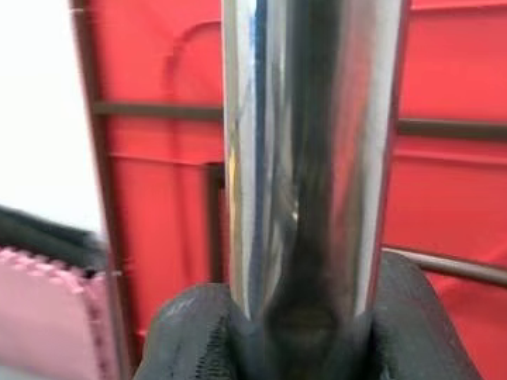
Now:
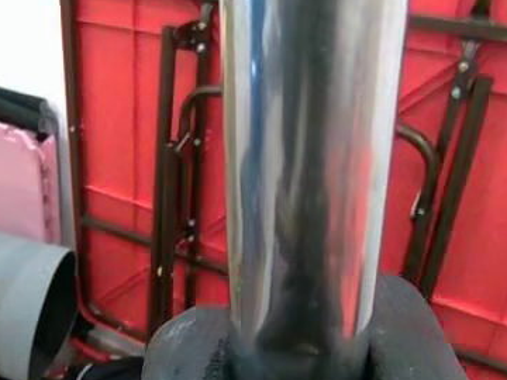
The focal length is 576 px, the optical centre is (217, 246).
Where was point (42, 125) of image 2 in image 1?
[90, 262]
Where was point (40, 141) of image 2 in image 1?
[88, 279]
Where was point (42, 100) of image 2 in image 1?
[89, 234]
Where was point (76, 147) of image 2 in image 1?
[124, 291]
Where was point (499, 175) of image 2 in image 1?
out of view
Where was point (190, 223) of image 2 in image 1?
out of view
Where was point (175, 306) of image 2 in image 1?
out of view
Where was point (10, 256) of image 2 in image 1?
out of view
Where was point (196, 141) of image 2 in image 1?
hidden
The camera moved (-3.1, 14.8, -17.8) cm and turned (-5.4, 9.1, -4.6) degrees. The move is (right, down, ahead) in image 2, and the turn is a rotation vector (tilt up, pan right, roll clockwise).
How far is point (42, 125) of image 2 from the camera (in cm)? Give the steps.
Same point in image 1: (90, 262)
Lens distortion: small
Corrected for the turn = (90, 262) rotated by (5.4, -9.1, 4.6) degrees = (-9, 192)
Shift in y = 192 - 125 = 67 px
Pixels from centre = 192 - 246 = -54 px
Depth = (focal length * move down - pixels from centre * move ahead) / shift = (576 * 14.8 - (-54) * (-17.8)) / 67 = (8524.8 - 961.2) / 67 = 7563.6 / 67 = 112.9 cm
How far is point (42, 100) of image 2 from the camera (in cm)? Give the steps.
Same point in image 1: (89, 234)
Lens distortion: small
Corrected for the turn = (89, 234) rotated by (5.4, -9.1, 4.6) degrees = (-9, 163)
Shift in y = 163 - 100 = 63 px
Pixels from centre = 163 - 246 = -83 px
Depth = (focal length * move down - pixels from centre * move ahead) / shift = (576 * 14.8 - (-83) * (-17.8)) / 63 = (8524.8 - 1477.4) / 63 = 7047.4 / 63 = 111.9 cm
